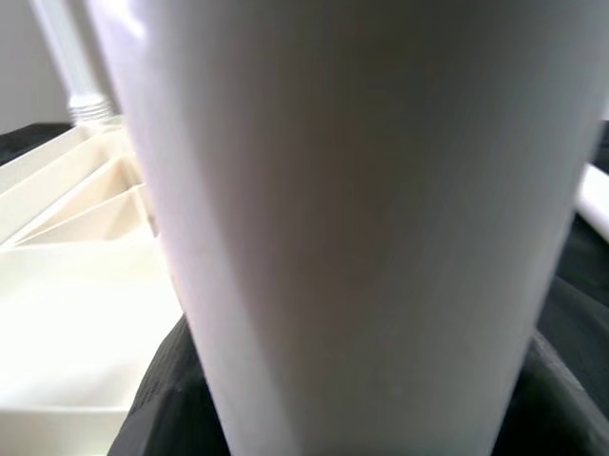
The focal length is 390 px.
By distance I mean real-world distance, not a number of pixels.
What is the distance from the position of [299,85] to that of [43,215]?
317 mm

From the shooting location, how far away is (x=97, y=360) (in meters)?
0.182

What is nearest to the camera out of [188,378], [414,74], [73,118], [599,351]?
[414,74]

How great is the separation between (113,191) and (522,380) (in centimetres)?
32.5

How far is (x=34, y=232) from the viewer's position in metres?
0.266

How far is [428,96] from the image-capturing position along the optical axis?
1.51 inches

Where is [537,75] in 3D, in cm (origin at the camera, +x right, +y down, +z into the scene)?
(2.5, -1.6, 4.0)

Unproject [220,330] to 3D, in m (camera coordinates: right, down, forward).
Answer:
(-0.012, 0.016, 0.056)

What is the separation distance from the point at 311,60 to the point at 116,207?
0.955 feet

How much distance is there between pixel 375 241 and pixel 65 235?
282 mm

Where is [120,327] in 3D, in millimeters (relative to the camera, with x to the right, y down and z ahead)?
(-96, 54, 199)

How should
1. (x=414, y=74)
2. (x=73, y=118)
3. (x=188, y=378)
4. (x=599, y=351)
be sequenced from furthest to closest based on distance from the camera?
(x=73, y=118) > (x=599, y=351) > (x=188, y=378) > (x=414, y=74)

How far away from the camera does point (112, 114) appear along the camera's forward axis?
45.8 cm

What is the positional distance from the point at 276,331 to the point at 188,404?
0.068 feet

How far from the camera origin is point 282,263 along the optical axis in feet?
0.155

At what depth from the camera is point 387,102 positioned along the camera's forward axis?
38 mm

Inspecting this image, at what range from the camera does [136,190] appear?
0.310 meters

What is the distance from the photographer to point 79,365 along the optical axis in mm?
179

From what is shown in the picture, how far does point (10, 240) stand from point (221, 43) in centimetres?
29.8

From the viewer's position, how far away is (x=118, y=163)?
359 millimetres

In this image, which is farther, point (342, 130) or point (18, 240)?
point (18, 240)

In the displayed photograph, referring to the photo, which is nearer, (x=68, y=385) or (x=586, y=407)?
(x=586, y=407)

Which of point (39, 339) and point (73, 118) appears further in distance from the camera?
point (73, 118)
